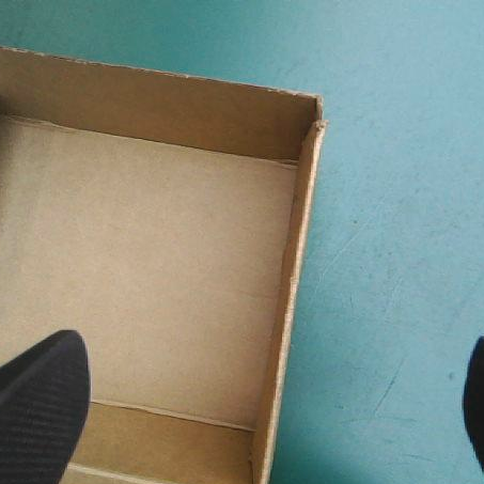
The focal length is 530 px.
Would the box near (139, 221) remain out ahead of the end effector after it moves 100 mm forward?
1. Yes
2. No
1

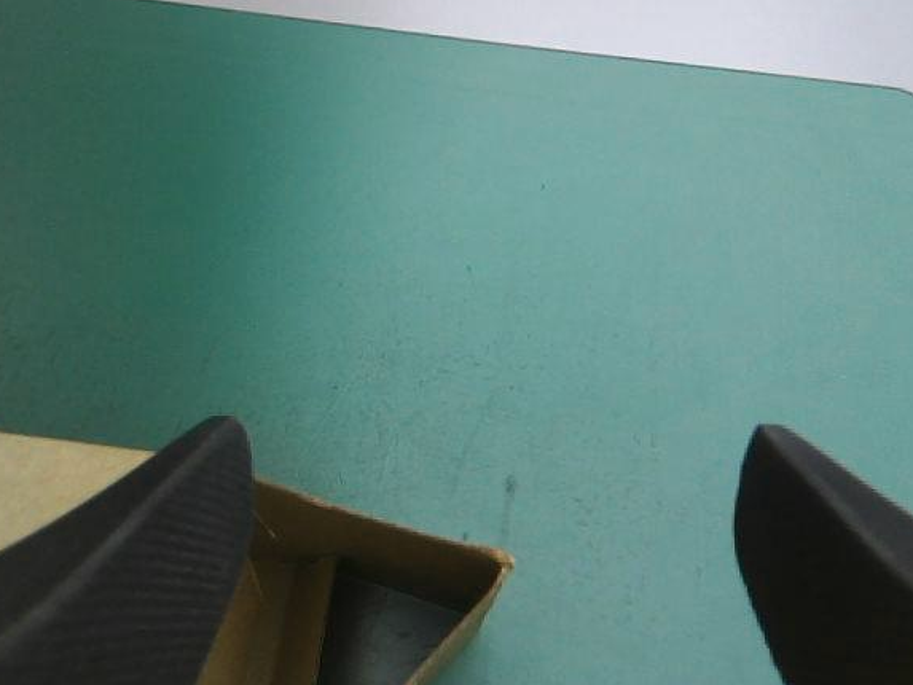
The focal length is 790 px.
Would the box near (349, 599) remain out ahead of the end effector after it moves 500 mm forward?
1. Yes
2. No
2

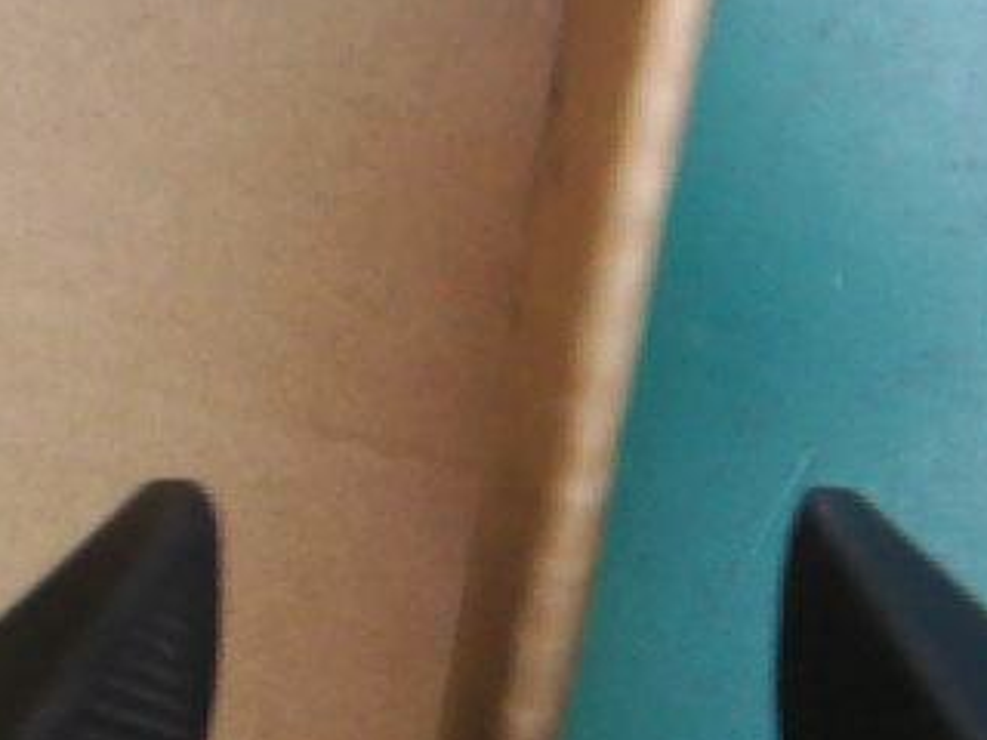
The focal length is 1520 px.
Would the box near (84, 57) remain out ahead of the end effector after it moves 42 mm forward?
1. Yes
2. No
1

